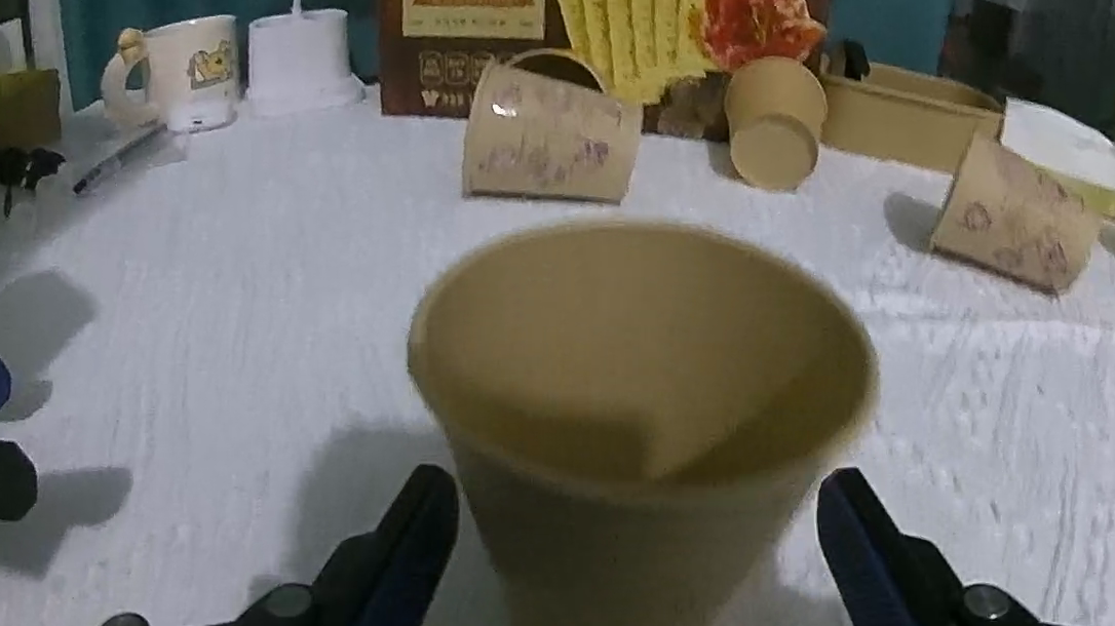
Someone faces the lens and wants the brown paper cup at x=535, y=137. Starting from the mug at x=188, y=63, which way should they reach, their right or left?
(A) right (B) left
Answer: B
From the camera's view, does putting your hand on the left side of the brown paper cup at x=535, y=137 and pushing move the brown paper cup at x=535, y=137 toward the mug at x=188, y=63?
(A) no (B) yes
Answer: A
